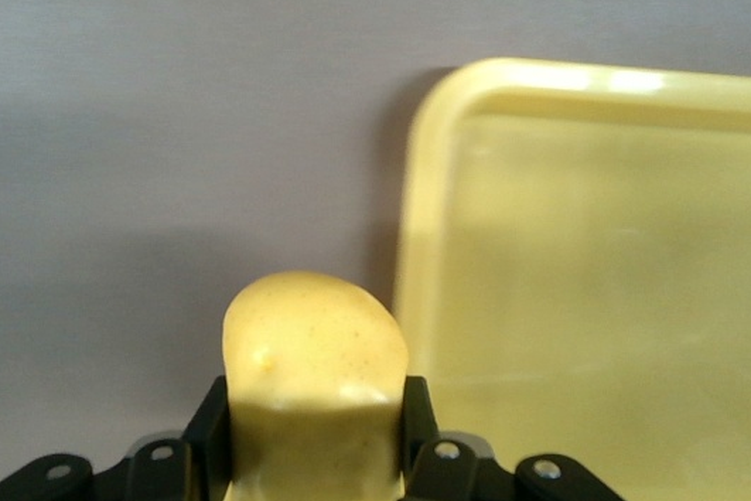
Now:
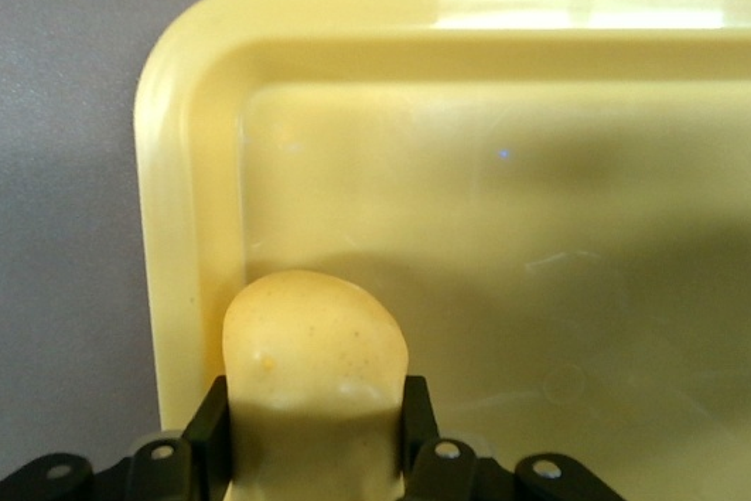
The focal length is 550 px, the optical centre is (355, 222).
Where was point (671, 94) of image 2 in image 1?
out of view
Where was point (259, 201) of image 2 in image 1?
[457, 193]
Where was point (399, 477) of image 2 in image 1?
moved
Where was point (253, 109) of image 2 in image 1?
[464, 128]
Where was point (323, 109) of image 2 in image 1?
[511, 132]
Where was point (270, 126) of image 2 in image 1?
[473, 141]
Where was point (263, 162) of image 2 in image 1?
[464, 165]
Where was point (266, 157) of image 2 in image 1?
[467, 162]
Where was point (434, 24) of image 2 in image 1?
[610, 87]
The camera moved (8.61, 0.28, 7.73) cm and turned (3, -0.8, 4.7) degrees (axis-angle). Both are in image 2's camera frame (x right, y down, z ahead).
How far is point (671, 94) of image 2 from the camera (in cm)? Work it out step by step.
Match in image 1: out of view, so can't triangulate
Depth ≈ 19.1 cm
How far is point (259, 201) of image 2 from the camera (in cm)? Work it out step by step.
Match in image 1: (457, 193)
Lens distortion: small
With the camera's turn undone = (457, 193) rotated by (-3, 0.8, -4.7) degrees = (463, 213)
Shift in x = 463 − 259 = 204 px
Pixels from centre = 463 − 355 = 108 px
Depth = (focal length × move right − pixels from centre × move ahead) / shift = (550 × 8.61 − 108 × 7.73) / 204 = (4735.5 − 834.84) / 204 = 3900.66 / 204 = 19.1 cm
